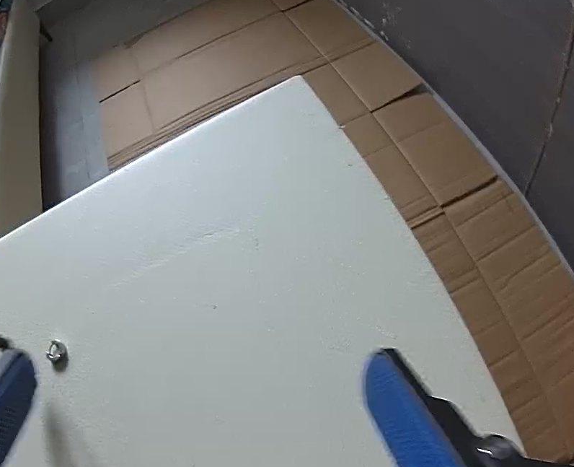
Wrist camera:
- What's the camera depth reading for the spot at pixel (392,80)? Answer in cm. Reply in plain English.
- It's about 86.0 cm away.
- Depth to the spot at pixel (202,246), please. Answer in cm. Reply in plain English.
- Its depth is about 24.0 cm.
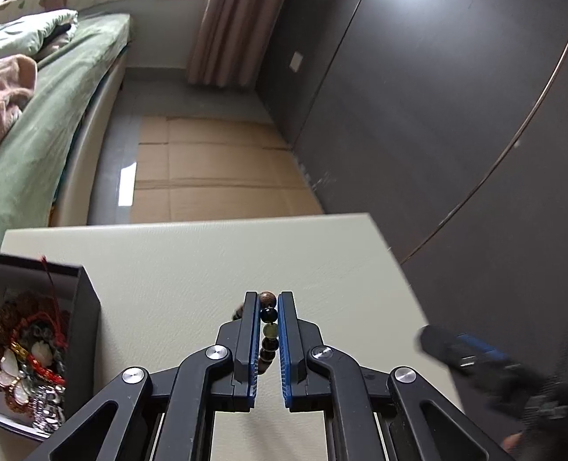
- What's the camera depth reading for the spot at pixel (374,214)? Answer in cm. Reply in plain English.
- It's about 80.0 cm away.
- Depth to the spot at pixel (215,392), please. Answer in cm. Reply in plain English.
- Its depth is about 6.2 cm.
